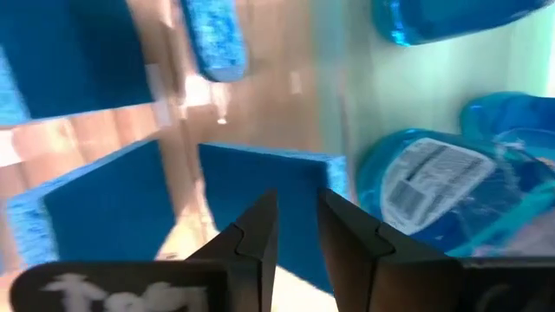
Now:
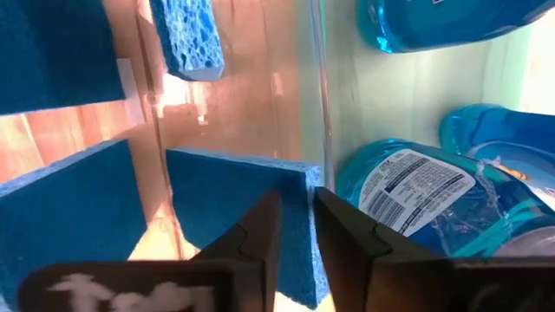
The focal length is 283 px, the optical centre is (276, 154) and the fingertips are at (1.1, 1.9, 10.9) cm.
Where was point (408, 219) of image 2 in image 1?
[428, 206]
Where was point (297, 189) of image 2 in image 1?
[322, 178]
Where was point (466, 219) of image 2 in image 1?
[487, 202]
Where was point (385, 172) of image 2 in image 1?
[405, 162]
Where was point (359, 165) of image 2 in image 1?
[380, 155]
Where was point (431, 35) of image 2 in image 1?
[446, 26]
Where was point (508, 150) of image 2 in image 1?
[532, 136]
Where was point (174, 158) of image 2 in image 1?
[207, 151]
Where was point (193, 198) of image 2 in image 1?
[225, 189]
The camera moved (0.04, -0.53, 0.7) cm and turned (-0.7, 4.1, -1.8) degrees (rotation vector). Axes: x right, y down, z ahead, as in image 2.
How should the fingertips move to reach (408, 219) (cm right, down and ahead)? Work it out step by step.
Match in image 1: (428, 206)
Lens distortion: small
With the camera's turn undone = (428, 206) rotated by (0.7, -4.1, 1.8) degrees = (401, 205)
Shift in y = 205 - 219 = -14 px
Pixels from centre = 205 - 154 = 51 px
Depth = (focal length * move down - pixels from centre * move ahead) / shift = (283 * (-0.53) - 51 * 0.7) / (-14) = (-149.99 - 35.7) / (-14) = -185.69 / (-14) = 13.3 cm
Right of the camera = (x - centre x) * depth / focal length = (408 - 276) * 13.3 / 283 = 6.2 cm
Down from the camera = (y - centre y) * depth / focal length = (219 - 154) * 13.3 / 283 = 3.1 cm
From the fingertips = (right, down, depth) - fingertips = (6.2, 3.1, 13.3) - (1.1, 1.9, 10.9) = (5.1, 1.2, 2.4) cm
Is that point where the fingertips would close? no
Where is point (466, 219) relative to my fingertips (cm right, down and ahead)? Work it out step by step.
Match in image 1: (487, 202)
Lens distortion: small
With the camera's turn undone = (487, 202) rotated by (0.7, -4.1, 1.8) degrees = (455, 202)
Shift in y = 202 - 219 = -17 px
Pixels from centre = 202 - 154 = 48 px
Depth = (focal length * move down - pixels from centre * move ahead) / shift = (283 * (-0.53) - 48 * 0.7) / (-17) = (-149.99 - 33.6) / (-17) = -183.59 / (-17) = 10.8 cm
Right of the camera: about 7.4 cm
Down from the camera: about 2.5 cm
From the fingertips = (right, down, depth) - fingertips = (7.4, 2.5, 10.8) - (1.1, 1.9, 10.9) = (6.3, 0.6, -0.1) cm
Is that point where the fingertips would close? no
